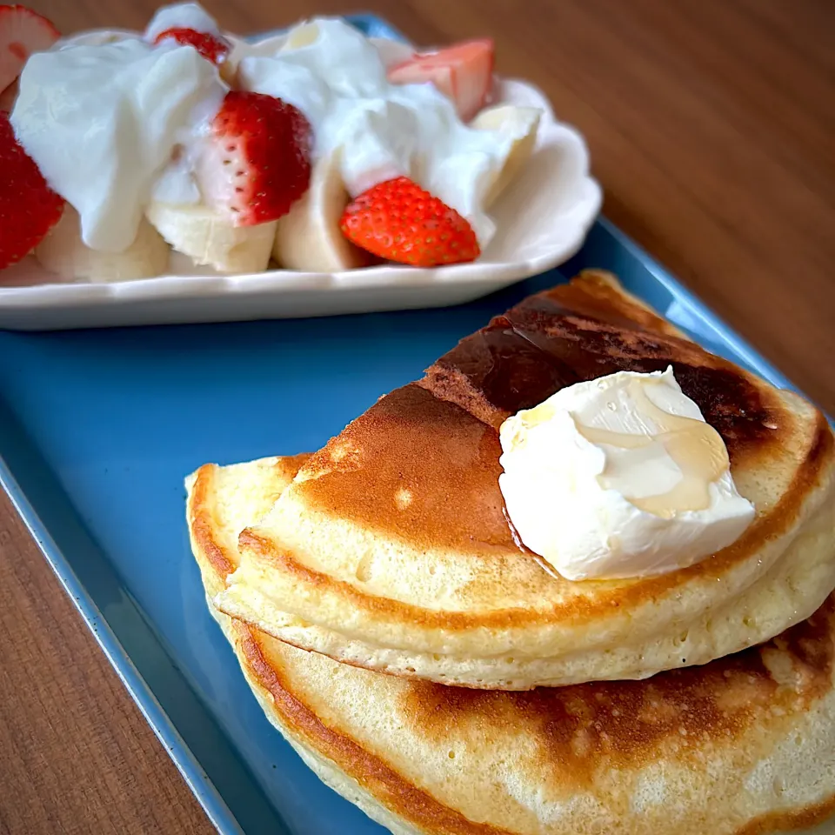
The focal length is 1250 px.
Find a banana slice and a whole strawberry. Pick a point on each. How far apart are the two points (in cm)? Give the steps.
Banana slice: pixel (97, 262), depth ~ 29.1 cm
Whole strawberry: pixel (408, 225), depth ~ 29.4 cm
Offset in the image plane ~ 7.3 cm
Depth offset = 29.4 - 29.1 = 0.3 cm
Total distance = sqrt(offset in the image plane**2 + depth offset**2) = sqrt(7.3**2 + 0.3**2) = 7.3 cm
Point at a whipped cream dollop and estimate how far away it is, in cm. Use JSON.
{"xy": [381, 119], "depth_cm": 30.2}
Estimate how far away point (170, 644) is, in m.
0.258
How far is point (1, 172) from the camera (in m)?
0.278
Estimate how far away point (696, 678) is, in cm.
24.0
